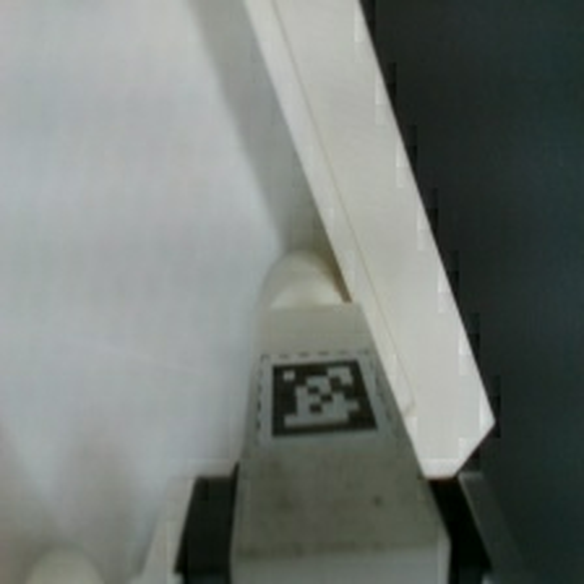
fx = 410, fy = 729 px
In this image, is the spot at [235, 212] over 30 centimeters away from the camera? No.
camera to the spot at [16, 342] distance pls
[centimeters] Estimated at 15.2 centimeters.
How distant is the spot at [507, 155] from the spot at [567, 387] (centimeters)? Straight line: 6.2 centimeters.
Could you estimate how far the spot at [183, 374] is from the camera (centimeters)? About 15.7 centimeters from the camera.
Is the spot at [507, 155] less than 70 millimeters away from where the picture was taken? No.
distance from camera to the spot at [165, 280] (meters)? Its depth is about 0.152 meters.
